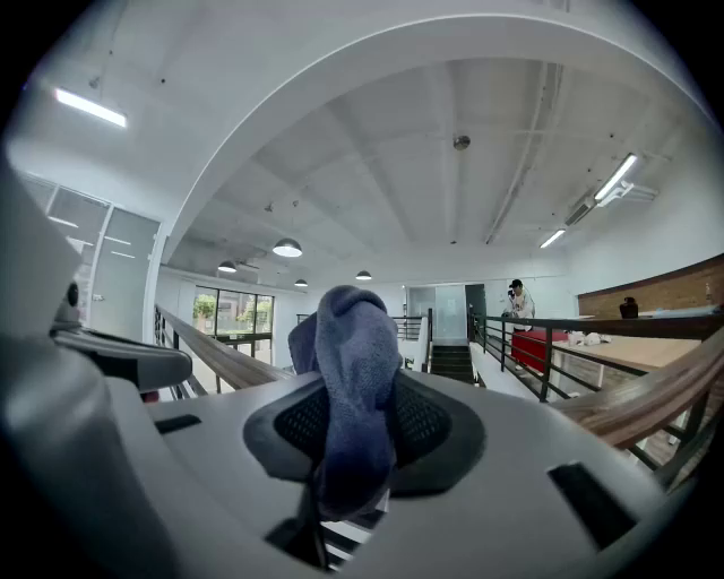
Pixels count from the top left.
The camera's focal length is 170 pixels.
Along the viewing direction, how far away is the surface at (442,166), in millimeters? Roughly 2648 mm from the viewpoint.
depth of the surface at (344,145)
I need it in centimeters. That's 234.2 cm.
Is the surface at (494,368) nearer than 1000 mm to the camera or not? no
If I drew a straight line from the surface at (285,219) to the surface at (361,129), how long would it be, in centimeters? It's about 307.0 cm.
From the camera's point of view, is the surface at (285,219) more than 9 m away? no
